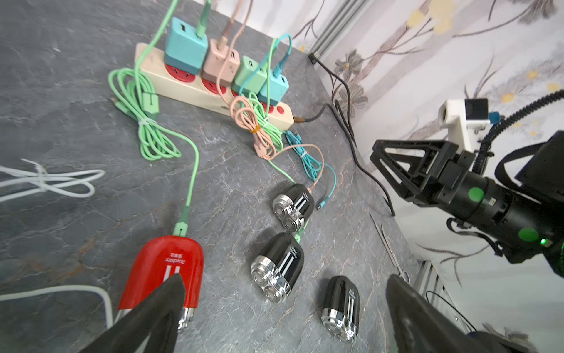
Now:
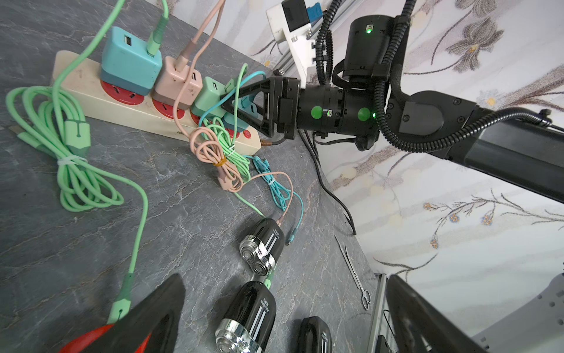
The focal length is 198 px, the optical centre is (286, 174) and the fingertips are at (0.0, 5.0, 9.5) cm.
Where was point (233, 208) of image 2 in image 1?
[268, 174]
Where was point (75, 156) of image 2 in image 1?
[149, 118]
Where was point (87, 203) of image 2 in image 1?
[157, 153]
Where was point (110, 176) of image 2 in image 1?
[173, 134]
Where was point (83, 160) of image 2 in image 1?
[154, 121]
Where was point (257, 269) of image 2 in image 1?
[287, 225]
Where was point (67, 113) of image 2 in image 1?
[143, 87]
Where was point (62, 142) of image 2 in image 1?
[140, 108]
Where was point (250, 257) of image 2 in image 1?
[282, 213]
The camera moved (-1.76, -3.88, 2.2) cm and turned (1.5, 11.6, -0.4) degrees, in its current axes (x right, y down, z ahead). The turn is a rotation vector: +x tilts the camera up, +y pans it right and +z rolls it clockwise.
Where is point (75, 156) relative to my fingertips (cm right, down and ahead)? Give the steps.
Same point in image 1: (149, 118)
Lens distortion: small, but non-square pixels can throw off triangulation
Depth by eye ≈ 15.9 cm
Right of the camera ≈ -17.1 cm
Down from the camera ≈ -1.3 cm
From the fingertips = (right, down, depth) - fingertips = (-17.1, -1.3, 15.9) - (0.0, 5.0, 9.5) = (-17.1, -6.3, 6.4) cm
Would closing now pinch that exact spot? no
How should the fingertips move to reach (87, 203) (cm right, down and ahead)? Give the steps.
Same point in image 1: (157, 153)
Lens distortion: small, but non-square pixels can throw off triangulation
Depth by eye ≈ 16.1 cm
Right of the camera ≈ -16.3 cm
Down from the camera ≈ 2.2 cm
From the fingertips = (right, down, depth) - fingertips = (-16.3, 2.2, 16.1) - (0.0, 5.0, 9.5) = (-16.3, -2.8, 6.6) cm
Would closing now pinch that exact spot? no
